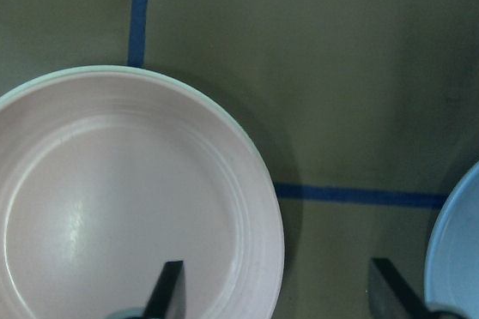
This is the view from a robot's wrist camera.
(1) Are my fingertips within 180 millimeters of the plate at 109,172? Write 1 for yes and 0 for no.
Solution: 1
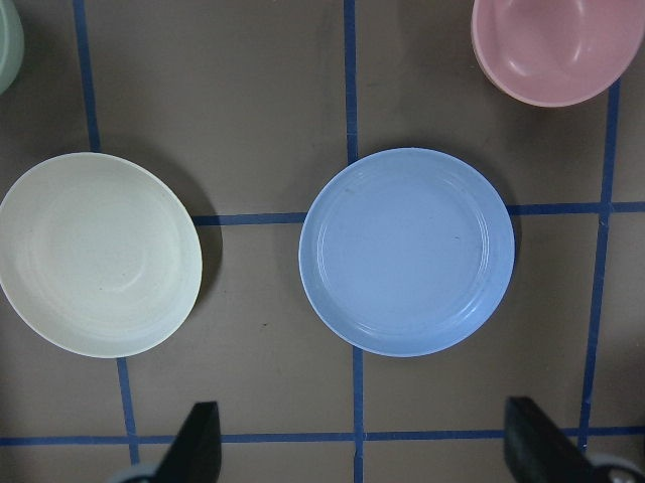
(2) Are my fingertips within 900 millimeters of the pink plate at 551,52? Write 1 for yes and 0 for no.
Solution: 1
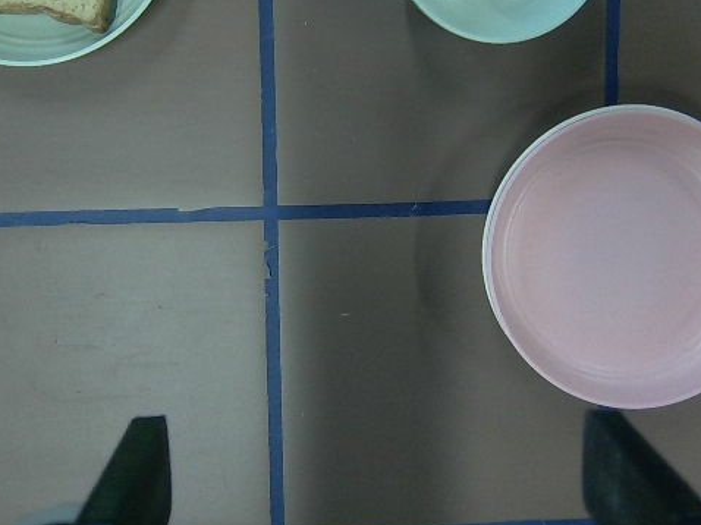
(3) Are my fingertips within 500 millimeters of the pink plate at 632,248? Write 1 for yes and 0 for no.
Solution: 1
